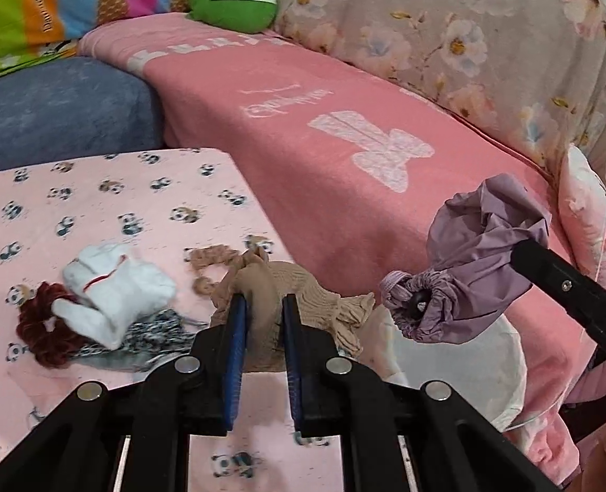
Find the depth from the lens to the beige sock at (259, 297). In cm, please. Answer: 12.0
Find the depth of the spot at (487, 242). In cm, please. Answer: 15.4
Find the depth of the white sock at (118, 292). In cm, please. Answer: 23.9
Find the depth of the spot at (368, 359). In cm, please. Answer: 34.3
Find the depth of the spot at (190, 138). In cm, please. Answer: 63.6
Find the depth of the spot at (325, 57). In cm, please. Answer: 98.2
